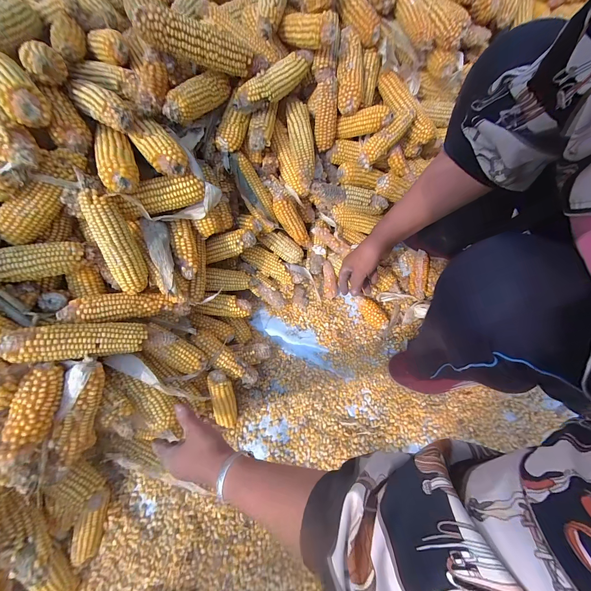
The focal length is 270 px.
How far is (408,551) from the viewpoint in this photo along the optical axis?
169mm

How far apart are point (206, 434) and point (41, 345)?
0.233 m

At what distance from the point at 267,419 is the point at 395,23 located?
89.3 cm

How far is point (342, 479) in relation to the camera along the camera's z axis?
0.815 feet

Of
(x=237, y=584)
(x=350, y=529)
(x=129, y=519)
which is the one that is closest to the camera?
(x=350, y=529)

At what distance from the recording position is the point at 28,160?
0.306 metres

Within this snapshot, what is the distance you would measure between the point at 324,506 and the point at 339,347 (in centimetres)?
41.3

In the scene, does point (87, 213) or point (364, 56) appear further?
point (364, 56)

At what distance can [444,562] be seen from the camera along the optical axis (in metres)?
0.150

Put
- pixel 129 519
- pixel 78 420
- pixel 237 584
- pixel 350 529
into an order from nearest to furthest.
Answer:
pixel 350 529 < pixel 78 420 < pixel 237 584 < pixel 129 519

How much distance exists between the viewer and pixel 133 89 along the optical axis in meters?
0.395

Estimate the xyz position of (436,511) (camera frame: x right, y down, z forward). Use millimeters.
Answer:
(87, 134, 165)

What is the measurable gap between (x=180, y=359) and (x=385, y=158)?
1.958 feet

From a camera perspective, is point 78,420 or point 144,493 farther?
point 144,493

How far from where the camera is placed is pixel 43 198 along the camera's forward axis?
13.80 inches

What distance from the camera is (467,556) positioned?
14.3cm

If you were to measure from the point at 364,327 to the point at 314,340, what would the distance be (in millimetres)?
129

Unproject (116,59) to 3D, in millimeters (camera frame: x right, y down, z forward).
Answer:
(-265, -351, 396)

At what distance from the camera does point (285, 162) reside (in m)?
0.562

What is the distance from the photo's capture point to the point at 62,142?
13.93 inches

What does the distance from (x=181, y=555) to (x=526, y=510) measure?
1.950ft

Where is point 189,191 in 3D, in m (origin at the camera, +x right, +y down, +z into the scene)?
(-0.165, -0.162, 0.416)
